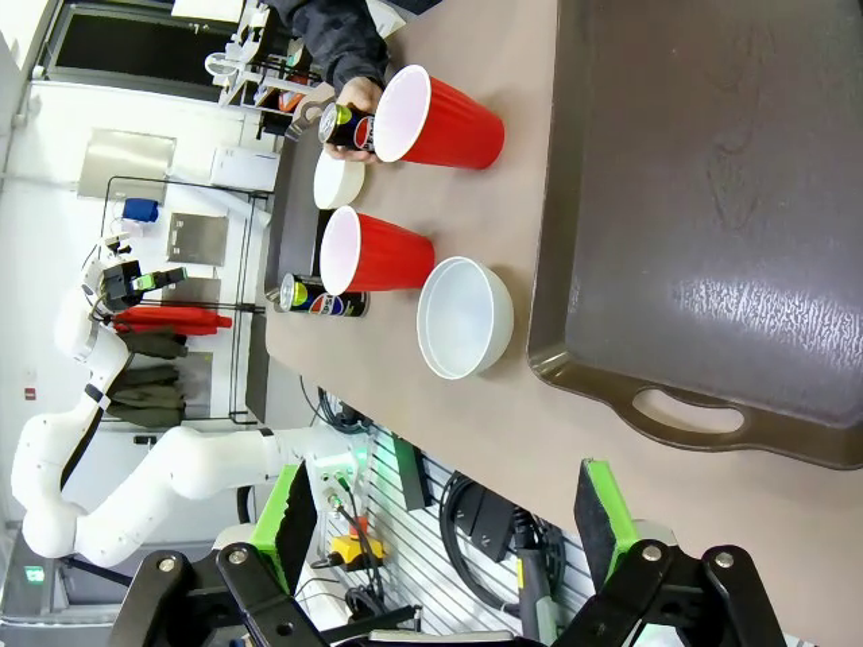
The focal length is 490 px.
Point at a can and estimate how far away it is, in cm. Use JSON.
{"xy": [304, 295], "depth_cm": 62.0}
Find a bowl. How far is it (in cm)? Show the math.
Pixel: (465, 316)
Opposite edges: (465, 258), (465, 378)
Span in the image = 378 - 258 = 120 px
True span ≈ 11.2 cm
Depth = focal length × true span / span in the image = 490 × 11.2 / 120 = 45.7 cm
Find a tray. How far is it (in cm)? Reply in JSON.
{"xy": [699, 268], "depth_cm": 29.9}
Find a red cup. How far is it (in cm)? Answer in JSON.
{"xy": [429, 121], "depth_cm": 39.9}
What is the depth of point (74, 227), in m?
3.165
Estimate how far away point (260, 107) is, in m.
2.938
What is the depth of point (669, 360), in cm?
31.8
